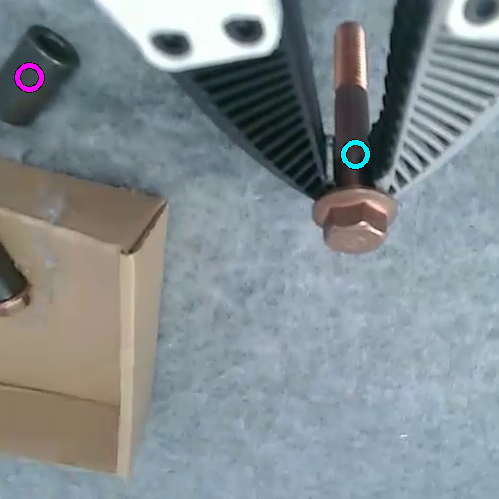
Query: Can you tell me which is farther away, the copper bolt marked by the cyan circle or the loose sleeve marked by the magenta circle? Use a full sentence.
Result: As for the copper bolt marked by the cyan circle and the loose sleeve marked by the magenta circle, the farther away is the loose sleeve.
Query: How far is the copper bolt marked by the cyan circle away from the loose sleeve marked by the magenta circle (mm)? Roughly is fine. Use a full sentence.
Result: In the real scene, the copper bolt marked by the cyan circle and the loose sleeve marked by the magenta circle are separated by 115 millimetres, point to point.
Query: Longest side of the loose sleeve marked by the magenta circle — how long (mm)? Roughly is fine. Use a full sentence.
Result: Based on the photo, the length of the loose sleeve marked by the magenta circle is estimated at 36 millimetres.
